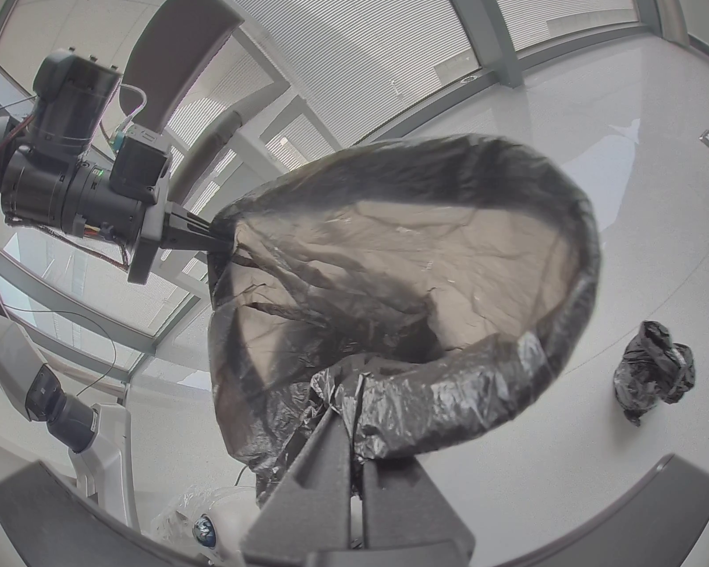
[request] Compute the depth of the surface at (324, 80) in camera coordinates. In millimeters, please.
[reply] 653
[request] Compute the depth of the surface at (184, 148) in camera coordinates. In millimeters, please.
[reply] 496
[request] Compute the depth of the surface at (179, 322) in camera coordinates. In millimeters, please.
[reply] 1361
[request] Compute the depth of the surface at (334, 94) in camera coordinates. In millimeters, please.
[reply] 699
